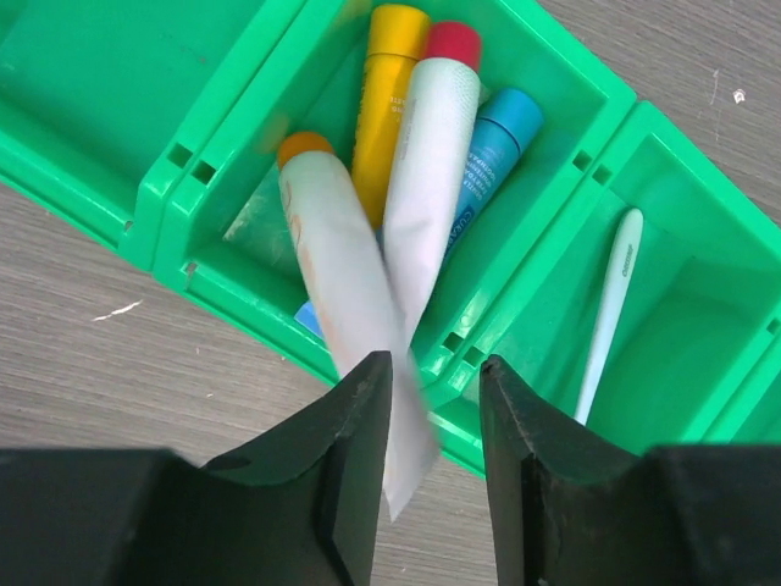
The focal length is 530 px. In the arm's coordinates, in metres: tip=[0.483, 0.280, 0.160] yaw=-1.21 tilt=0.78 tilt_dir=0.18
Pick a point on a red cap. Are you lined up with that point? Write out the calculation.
Red cap: at (454, 39)
Spot straight below the gripper: (408, 332)
Gap right in the picture ≈ 0.024 m
Gap up in the picture ≈ 0.119 m
Picture right, in the arm's axes = (cos(yaw), sin(yaw)) = (cos(-1.21), sin(-1.21)) = (0.353, -0.936)
Picture up, in the arm's axes = (-sin(yaw), cos(yaw)) = (0.936, 0.353)
Move = gap right * picture right + gap up * picture up = 0.024 * (0.353, -0.936) + 0.119 * (0.936, 0.353) = (0.120, 0.020) m
Target = tip + move = (0.483, 0.280) + (0.120, 0.020) = (0.603, 0.300) m
Distance to move = sqrt(0.120^2 + 0.020^2) = 0.122 m
Lined up (within 0.02 m)? 0.122 >= 0.02, so no
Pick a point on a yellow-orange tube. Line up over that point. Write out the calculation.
Yellow-orange tube: at (408, 29)
Spot straight below the gripper: (408, 332)
Gap right in the picture ≈ 0.005 m
Gap up in the picture ≈ 0.127 m
Picture right, in the arm's axes = (cos(yaw), sin(yaw)) = (cos(-1.21), sin(-1.21)) = (0.353, -0.936)
Picture up, in the arm's axes = (-sin(yaw), cos(yaw)) = (0.936, 0.353)
Move = gap right * picture right + gap up * picture up = 0.005 * (0.353, -0.936) + 0.127 * (0.936, 0.353) = (0.121, 0.040) m
Target = tip + move = (0.483, 0.280) + (0.121, 0.040) = (0.604, 0.320) m
Distance to move = sqrt(0.121^2 + 0.040^2) = 0.127 m
Lined up before the move (within 0.02 m)? 0.127 >= 0.02, so no
